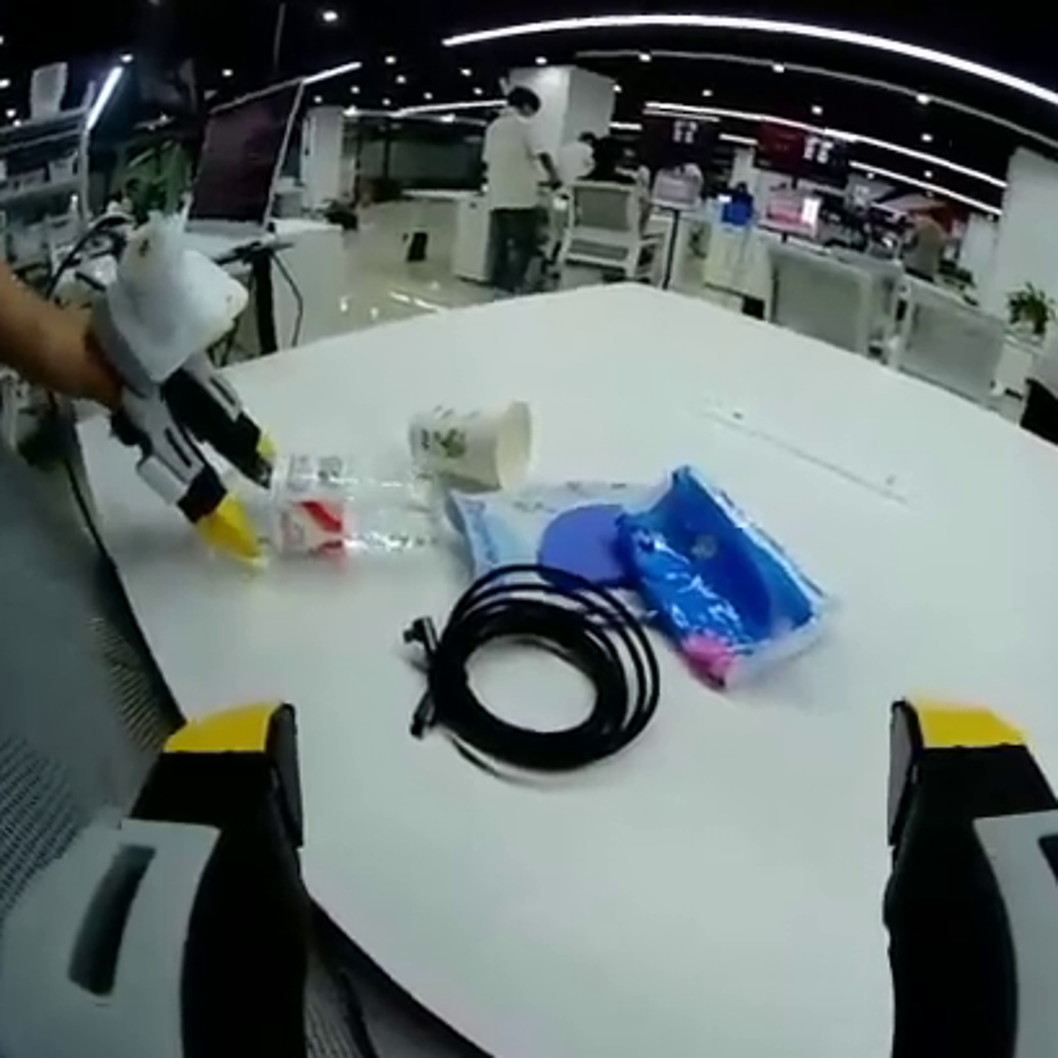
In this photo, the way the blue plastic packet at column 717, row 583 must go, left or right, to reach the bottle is left.
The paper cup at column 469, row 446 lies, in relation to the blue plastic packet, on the left side of it in the image.
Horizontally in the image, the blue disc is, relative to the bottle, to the right.
